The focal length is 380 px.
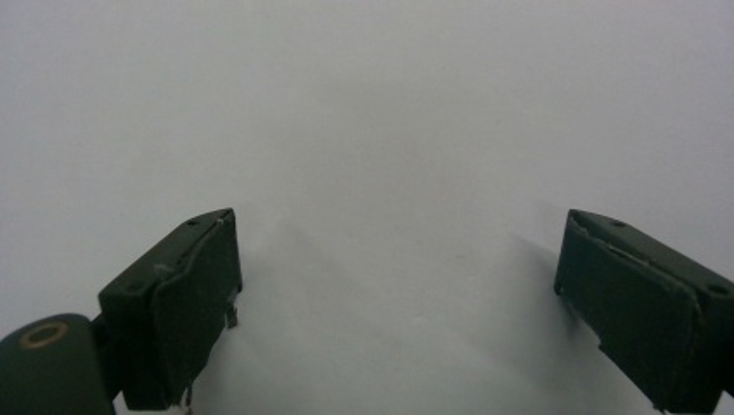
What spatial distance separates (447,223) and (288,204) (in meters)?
0.049

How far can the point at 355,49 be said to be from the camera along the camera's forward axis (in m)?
0.148

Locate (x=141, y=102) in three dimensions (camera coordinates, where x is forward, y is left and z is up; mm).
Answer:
(132, 79, 37)

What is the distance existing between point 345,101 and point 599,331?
0.336 feet

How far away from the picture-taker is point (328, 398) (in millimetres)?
92

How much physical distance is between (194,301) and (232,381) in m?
0.035

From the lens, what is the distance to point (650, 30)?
0.158m

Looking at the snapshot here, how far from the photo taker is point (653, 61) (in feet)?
0.488

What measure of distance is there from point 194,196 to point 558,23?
160mm

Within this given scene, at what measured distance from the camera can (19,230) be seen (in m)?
0.109

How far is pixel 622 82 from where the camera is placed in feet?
0.469

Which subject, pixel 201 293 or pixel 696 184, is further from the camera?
pixel 696 184

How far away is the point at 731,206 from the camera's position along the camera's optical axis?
0.392 feet

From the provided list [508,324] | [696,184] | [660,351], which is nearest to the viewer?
[660,351]

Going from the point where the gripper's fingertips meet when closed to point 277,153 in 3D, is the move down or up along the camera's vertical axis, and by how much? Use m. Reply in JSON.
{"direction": "up", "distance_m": 0.024}

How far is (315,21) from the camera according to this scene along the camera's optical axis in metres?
0.155

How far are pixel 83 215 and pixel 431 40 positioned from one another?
0.137m

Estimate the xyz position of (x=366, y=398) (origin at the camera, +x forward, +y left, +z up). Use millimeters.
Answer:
(92, 0, -47)

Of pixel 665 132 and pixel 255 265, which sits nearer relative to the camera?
pixel 255 265

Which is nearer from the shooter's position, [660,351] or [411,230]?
[660,351]

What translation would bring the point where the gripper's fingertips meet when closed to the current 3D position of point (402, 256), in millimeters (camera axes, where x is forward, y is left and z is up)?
(-4, -2, -8)

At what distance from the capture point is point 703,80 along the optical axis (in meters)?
0.145

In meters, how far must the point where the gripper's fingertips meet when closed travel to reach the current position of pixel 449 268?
0.019

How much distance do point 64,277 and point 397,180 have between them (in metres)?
0.099

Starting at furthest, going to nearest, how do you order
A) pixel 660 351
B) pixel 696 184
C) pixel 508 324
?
pixel 696 184
pixel 508 324
pixel 660 351

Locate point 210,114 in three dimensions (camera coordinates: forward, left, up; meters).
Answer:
(0.130, 0.054, 0.032)

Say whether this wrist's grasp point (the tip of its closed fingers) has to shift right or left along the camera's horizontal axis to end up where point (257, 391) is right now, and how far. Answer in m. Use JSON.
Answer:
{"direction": "left", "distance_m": 0.036}
